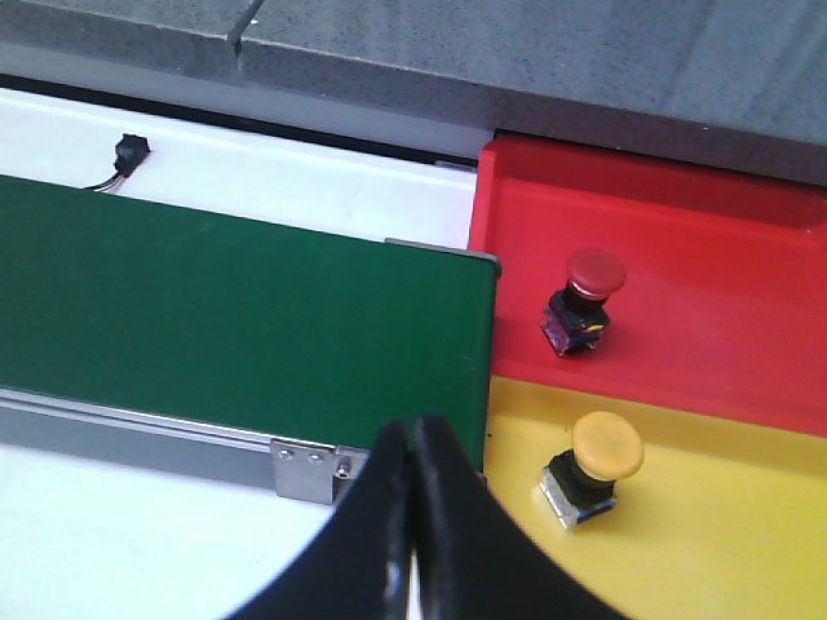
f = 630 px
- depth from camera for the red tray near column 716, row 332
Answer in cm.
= 48.8
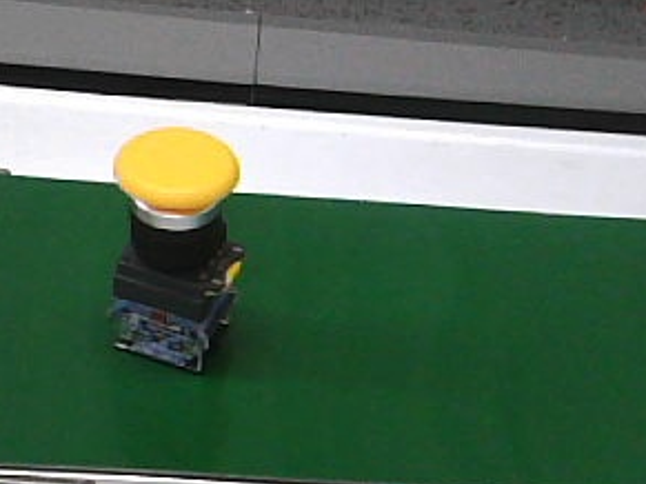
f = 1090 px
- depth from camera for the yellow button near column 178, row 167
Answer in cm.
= 33.1
